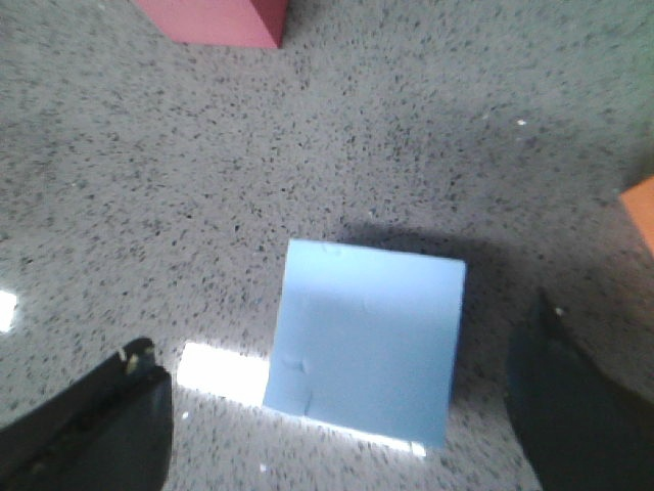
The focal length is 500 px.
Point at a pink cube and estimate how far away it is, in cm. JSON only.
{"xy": [237, 23], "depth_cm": 23.7}
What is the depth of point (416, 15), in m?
0.246
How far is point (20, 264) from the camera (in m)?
0.269
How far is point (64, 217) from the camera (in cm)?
26.8
